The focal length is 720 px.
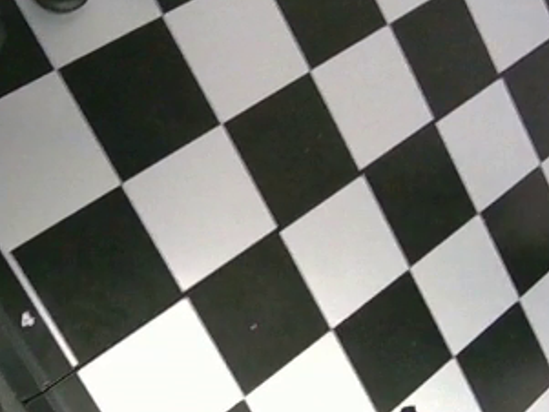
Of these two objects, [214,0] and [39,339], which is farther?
[214,0]

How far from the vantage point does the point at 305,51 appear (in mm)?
200

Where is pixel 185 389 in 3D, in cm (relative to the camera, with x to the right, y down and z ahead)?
(-2.3, 4.6, 17.9)

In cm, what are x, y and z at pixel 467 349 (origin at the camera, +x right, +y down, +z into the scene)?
(5.8, 4.3, 22.4)

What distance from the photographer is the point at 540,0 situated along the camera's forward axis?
0.246 metres

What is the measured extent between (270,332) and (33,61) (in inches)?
3.62

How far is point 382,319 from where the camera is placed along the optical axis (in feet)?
0.686

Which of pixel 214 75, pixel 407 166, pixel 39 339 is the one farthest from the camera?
pixel 407 166

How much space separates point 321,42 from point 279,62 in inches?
0.60

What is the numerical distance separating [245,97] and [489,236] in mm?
92

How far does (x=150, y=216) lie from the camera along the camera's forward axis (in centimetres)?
17.6

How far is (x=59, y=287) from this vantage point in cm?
16.5

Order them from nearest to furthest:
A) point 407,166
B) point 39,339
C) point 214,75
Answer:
point 39,339 → point 214,75 → point 407,166

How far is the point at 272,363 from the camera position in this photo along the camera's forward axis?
19.2 centimetres

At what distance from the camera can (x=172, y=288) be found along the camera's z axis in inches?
7.03

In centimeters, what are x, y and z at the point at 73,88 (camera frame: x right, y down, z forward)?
(-4.8, -2.8, 16.8)

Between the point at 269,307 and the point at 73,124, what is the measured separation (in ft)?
0.229

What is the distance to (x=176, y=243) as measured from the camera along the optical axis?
179 mm

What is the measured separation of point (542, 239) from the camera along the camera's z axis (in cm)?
24.1

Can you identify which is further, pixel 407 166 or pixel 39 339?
pixel 407 166

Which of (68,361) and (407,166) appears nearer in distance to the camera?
(68,361)

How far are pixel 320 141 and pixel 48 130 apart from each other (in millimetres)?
75

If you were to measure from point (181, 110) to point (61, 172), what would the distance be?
0.035 m
